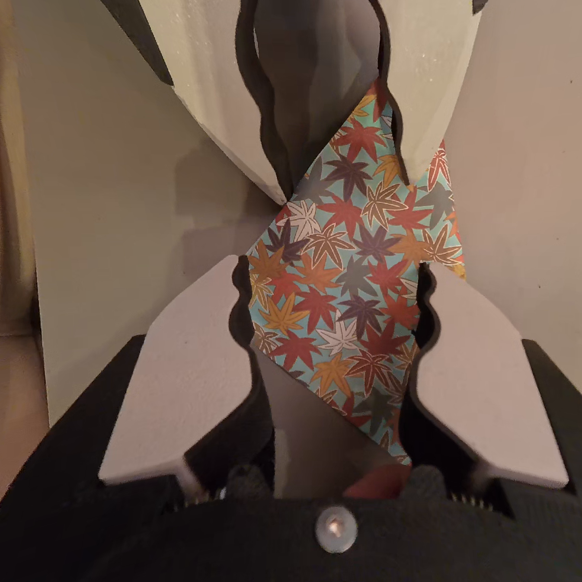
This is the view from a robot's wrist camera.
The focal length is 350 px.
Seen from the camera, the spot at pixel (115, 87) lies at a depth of 16 cm.
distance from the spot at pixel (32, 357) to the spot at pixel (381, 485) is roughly 21 cm
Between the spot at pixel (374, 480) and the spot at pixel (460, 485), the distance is 8 cm.
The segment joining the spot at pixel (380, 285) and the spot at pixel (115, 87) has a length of 14 cm.
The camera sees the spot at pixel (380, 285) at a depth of 14 cm.
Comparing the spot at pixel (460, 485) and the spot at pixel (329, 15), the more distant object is the spot at pixel (329, 15).
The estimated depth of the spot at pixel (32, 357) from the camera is 23 cm.
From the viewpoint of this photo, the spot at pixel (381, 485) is 13 cm away.
